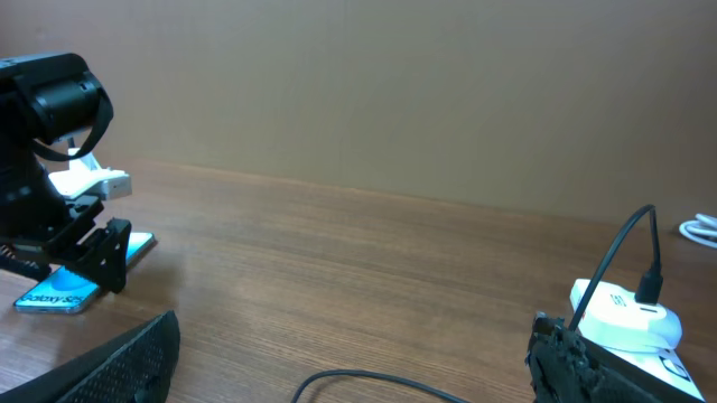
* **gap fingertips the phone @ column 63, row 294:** 40.3 cm
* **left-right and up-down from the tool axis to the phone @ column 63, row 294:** Left by 29.6 cm, then down by 16.6 cm
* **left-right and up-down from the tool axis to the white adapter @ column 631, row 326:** Right by 21.9 cm, then down by 13.9 cm
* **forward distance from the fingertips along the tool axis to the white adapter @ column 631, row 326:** 14.9 cm
